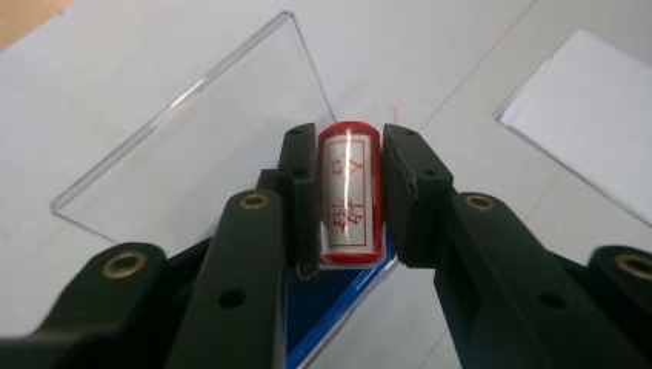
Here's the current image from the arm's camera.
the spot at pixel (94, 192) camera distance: 23 centimetres
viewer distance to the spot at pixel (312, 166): 9 centimetres
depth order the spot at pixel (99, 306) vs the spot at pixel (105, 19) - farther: the spot at pixel (105, 19)
